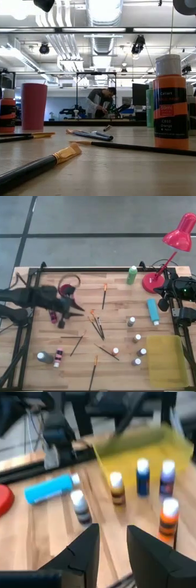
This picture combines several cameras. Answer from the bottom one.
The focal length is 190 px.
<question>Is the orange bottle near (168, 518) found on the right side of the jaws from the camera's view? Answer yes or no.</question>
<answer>Yes.</answer>
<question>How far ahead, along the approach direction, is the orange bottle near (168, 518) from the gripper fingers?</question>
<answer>226 mm forward.</answer>
